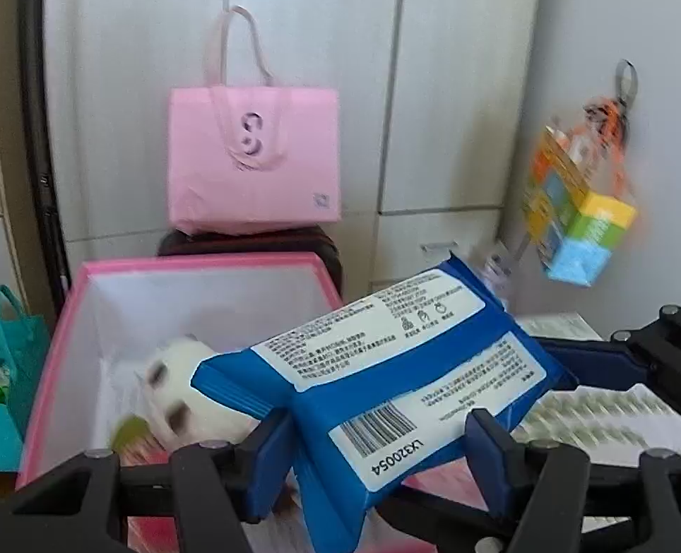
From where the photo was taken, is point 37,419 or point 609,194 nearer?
point 37,419

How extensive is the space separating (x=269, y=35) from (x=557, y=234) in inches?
25.91

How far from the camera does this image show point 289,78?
988 mm

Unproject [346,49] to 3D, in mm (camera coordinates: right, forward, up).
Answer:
(7, 989, 454)

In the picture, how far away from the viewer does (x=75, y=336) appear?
353mm

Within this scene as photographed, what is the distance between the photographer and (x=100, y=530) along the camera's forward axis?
68 mm

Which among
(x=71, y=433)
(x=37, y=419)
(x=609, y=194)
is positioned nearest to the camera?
(x=37, y=419)

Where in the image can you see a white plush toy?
(181, 398)

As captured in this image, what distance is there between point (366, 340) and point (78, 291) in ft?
0.975

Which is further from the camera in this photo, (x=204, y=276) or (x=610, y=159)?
(x=610, y=159)

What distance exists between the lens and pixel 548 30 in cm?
106.6

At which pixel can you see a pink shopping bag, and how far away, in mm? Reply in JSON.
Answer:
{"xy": [251, 165], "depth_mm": 923}

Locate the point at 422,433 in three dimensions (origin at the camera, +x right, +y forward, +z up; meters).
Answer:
(0.023, 0.142, -0.044)

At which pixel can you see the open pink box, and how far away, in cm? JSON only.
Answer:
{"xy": [103, 313], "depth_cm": 42.1}

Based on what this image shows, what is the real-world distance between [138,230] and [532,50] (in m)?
0.987

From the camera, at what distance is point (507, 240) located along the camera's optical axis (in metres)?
1.300

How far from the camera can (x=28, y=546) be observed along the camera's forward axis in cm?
5.9

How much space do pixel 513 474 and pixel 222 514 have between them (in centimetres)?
6.0

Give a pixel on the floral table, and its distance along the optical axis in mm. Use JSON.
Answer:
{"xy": [605, 412], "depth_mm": 450}

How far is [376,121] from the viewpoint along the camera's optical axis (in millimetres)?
1086

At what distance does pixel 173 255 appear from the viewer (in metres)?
0.932
